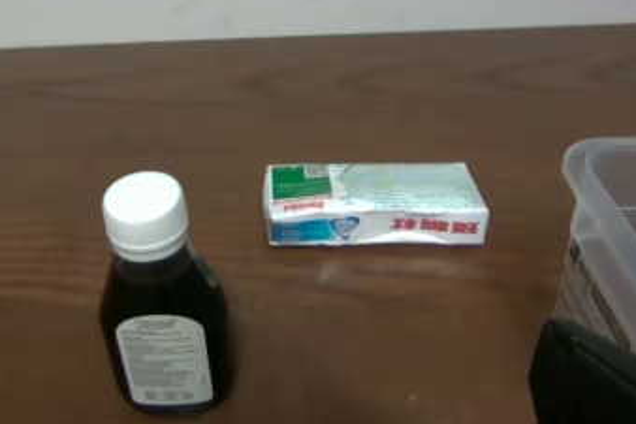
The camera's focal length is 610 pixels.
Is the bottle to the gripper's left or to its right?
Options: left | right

left

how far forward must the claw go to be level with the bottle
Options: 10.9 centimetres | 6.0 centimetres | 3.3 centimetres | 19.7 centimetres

10.9 centimetres

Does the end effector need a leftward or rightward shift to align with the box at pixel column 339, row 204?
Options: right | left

right

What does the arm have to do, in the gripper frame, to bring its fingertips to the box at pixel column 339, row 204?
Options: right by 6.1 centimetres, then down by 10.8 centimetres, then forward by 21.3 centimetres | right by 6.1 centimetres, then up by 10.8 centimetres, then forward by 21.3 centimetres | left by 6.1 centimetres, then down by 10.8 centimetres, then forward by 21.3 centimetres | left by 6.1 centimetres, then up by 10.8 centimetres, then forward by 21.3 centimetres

right by 6.1 centimetres, then down by 10.8 centimetres, then forward by 21.3 centimetres

